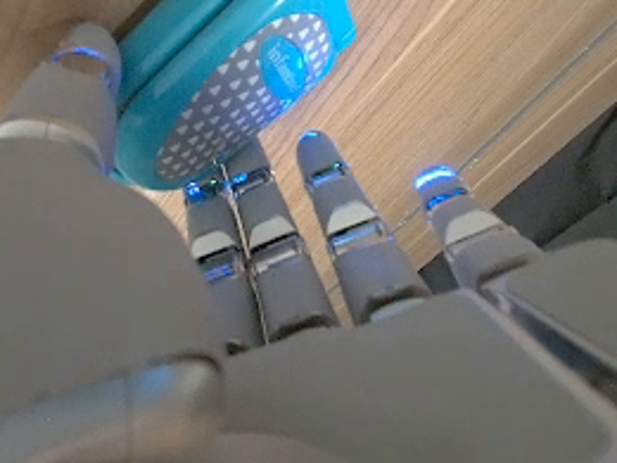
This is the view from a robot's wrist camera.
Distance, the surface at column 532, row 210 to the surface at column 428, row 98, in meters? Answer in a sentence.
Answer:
Between the surface at column 532, row 210 and the surface at column 428, row 98, the distance is 0.553 m.
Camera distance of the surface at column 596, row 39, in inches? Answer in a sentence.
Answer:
The surface at column 596, row 39 has a depth from the camera of 17.8 in.
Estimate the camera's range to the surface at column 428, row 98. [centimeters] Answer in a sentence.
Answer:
The camera sees the surface at column 428, row 98 at a depth of 32.9 cm.
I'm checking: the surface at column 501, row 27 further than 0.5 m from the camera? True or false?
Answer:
false
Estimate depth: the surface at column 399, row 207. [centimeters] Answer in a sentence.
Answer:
The distance between the lens and the surface at column 399, row 207 is 48.4 cm.
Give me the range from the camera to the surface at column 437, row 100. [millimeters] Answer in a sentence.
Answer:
Relative to the camera, the surface at column 437, row 100 sits at a depth of 343 mm.
